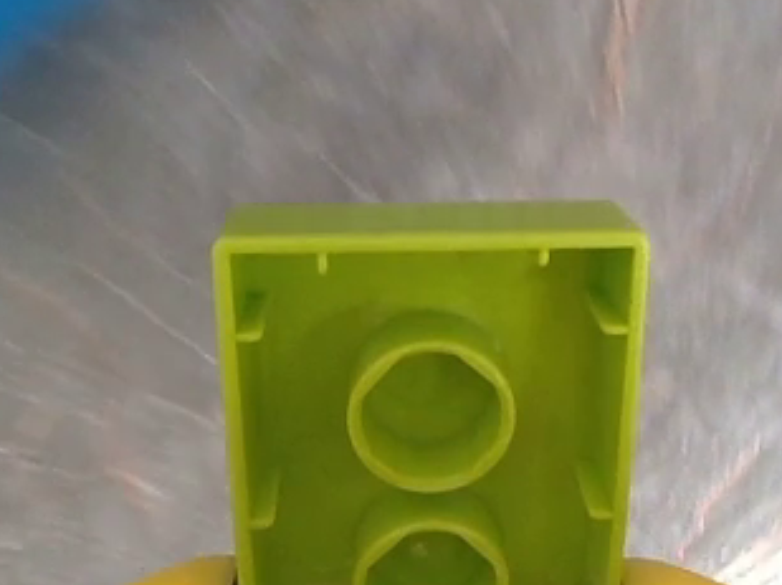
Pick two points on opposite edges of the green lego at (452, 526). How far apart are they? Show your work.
True size ≈ 3.0 cm
Edge pixels: (236, 526), (623, 526)
Apparent size = 623 - 236 = 387 px
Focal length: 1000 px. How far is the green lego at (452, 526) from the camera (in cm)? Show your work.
Depth = focal length * true size / apparent size = 1000 * 3.0 / 387 = 7.8 cm
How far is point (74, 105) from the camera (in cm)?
15.4
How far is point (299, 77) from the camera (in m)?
0.153
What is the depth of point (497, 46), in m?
0.152
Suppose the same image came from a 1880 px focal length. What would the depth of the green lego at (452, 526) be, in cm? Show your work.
Depth = focal length * true size / apparent size = 1880 * 3.0 / 387 = 14.6 cm
